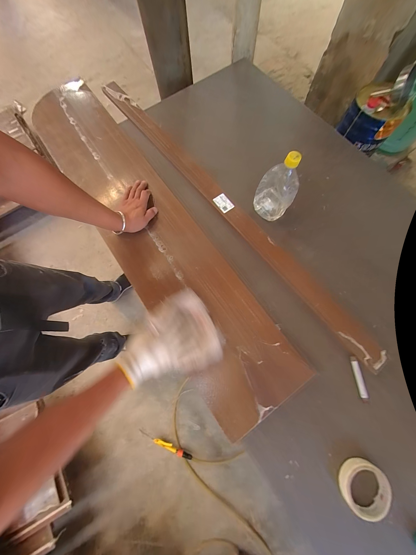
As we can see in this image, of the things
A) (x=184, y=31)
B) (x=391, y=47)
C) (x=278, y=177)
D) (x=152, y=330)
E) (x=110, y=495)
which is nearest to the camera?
(x=152, y=330)

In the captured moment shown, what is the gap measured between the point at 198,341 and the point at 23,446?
12.27 inches

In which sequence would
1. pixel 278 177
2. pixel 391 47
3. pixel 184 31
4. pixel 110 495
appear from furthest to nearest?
pixel 391 47, pixel 110 495, pixel 184 31, pixel 278 177

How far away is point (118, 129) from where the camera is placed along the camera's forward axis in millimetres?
631

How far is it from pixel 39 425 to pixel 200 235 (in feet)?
1.63

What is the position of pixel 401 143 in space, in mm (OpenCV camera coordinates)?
(1286, -888, 1244)

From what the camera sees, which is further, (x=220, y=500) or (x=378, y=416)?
(x=220, y=500)

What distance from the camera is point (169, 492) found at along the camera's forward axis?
2.949 ft

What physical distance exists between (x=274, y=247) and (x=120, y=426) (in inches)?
44.64

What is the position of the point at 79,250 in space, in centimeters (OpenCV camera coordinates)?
(-84.6, -17.7, 123.2)

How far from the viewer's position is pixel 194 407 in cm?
99.9

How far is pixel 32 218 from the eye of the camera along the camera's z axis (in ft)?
4.15

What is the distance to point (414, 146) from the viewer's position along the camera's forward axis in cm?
132.7

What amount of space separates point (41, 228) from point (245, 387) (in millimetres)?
1580

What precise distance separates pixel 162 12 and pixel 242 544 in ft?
6.60

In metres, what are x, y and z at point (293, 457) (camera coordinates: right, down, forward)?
(0.192, 0.403, 0.420)

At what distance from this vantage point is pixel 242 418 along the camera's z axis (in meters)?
0.42

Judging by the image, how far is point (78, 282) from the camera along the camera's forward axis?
2.449 feet

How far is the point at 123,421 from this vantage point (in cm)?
96.0

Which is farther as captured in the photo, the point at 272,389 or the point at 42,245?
the point at 42,245

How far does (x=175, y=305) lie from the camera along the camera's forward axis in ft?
1.53

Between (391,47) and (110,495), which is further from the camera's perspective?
(391,47)

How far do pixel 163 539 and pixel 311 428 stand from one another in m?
1.04
